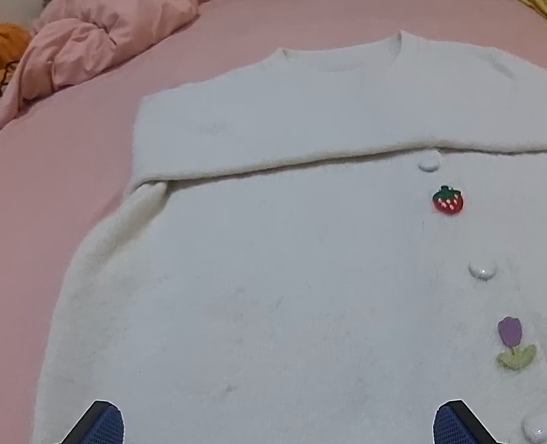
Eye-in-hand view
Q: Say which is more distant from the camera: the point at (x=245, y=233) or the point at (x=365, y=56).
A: the point at (x=365, y=56)
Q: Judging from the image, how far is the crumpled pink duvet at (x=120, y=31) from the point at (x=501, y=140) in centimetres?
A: 63.6 cm
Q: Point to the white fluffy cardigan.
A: (x=308, y=261)
